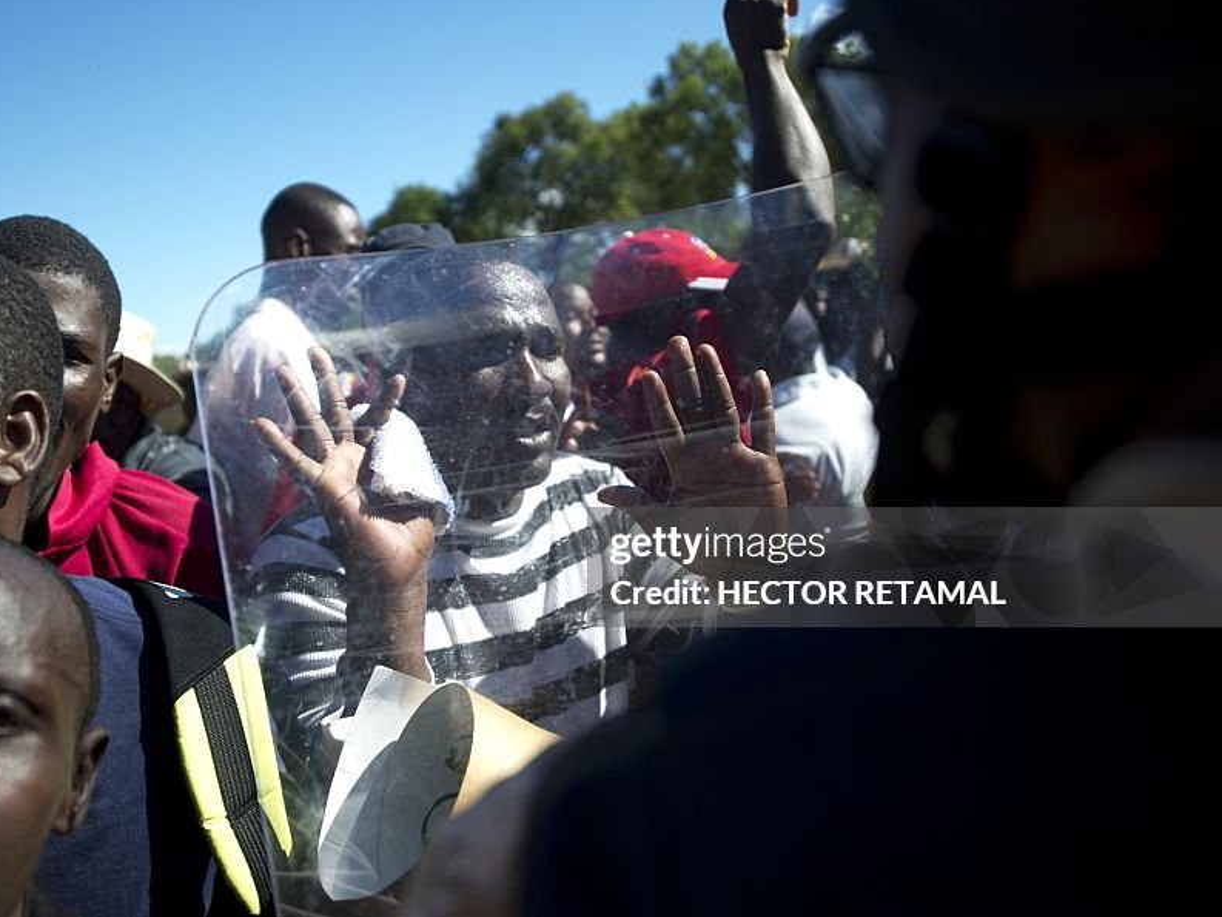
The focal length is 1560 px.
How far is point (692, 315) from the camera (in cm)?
126.6
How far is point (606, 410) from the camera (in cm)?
126.5
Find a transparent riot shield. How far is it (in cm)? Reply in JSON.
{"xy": [496, 492], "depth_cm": 124.2}
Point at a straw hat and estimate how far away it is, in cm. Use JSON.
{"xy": [145, 367], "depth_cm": 260.7}
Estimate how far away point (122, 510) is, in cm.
181.0
